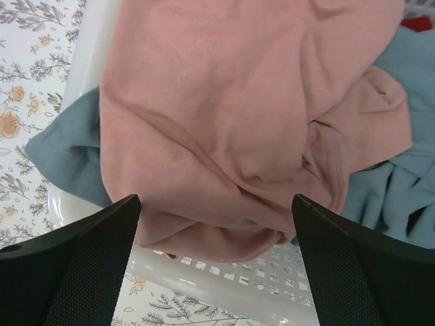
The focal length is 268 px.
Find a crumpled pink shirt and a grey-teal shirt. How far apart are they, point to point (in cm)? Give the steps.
Crumpled pink shirt: at (224, 102), depth ≈ 16.1 cm
Grey-teal shirt: at (69, 155), depth ≈ 17.3 cm
Offset across the image ≈ 10.6 cm
Depth offset = 17.3 - 16.1 = 1.2 cm
Total distance = √(offset across the image² + depth offset²) = √(10.6² + 1.2²) = 10.7 cm
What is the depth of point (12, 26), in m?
0.309
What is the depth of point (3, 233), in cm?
31.2
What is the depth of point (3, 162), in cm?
31.2
